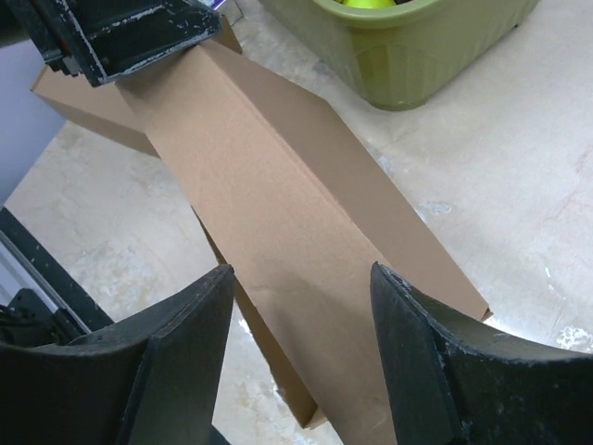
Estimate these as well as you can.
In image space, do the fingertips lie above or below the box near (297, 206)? Below
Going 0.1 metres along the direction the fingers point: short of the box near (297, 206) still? No
